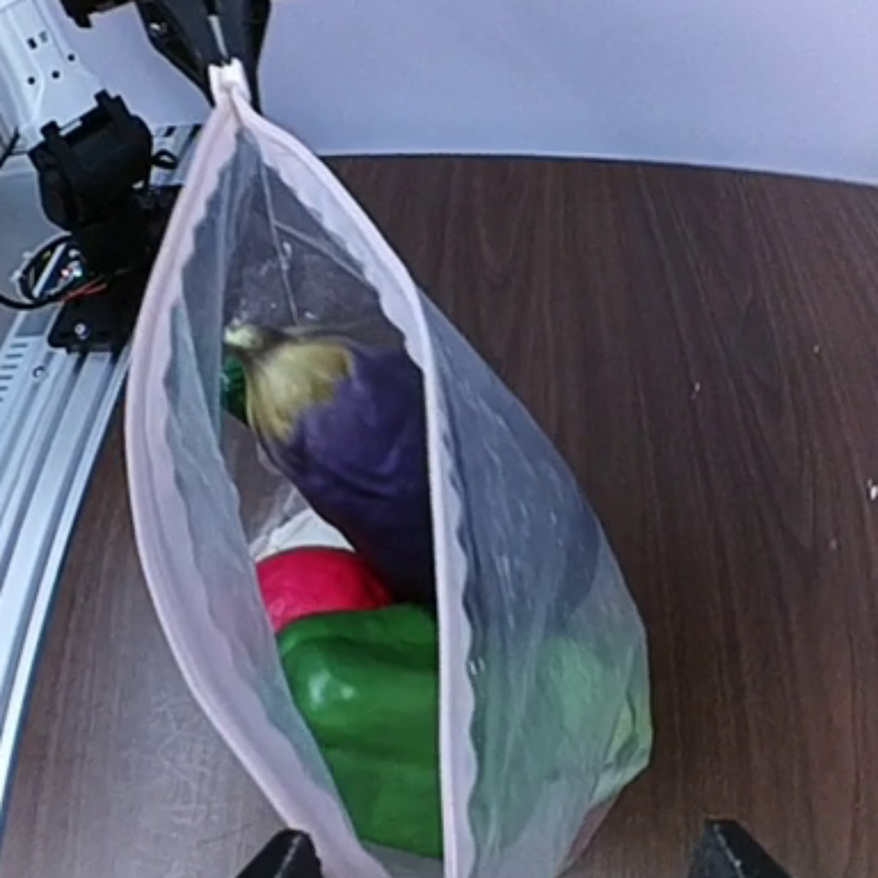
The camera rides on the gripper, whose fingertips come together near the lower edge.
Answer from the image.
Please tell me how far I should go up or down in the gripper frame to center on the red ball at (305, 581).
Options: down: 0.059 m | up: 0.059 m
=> down: 0.059 m
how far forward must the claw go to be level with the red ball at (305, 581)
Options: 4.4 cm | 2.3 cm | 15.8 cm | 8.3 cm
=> 15.8 cm
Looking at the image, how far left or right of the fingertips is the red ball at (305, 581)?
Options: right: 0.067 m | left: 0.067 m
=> left: 0.067 m
